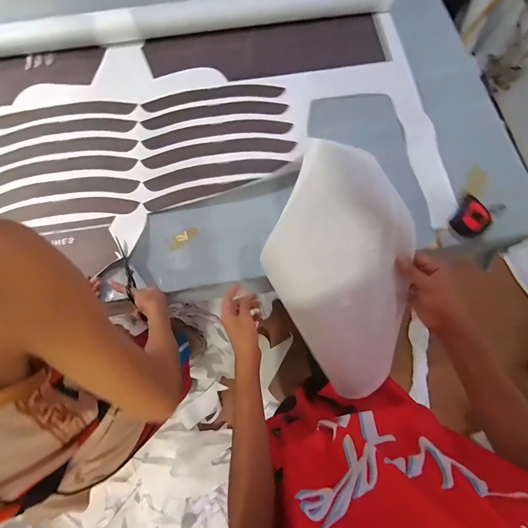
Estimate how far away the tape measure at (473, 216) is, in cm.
75.2
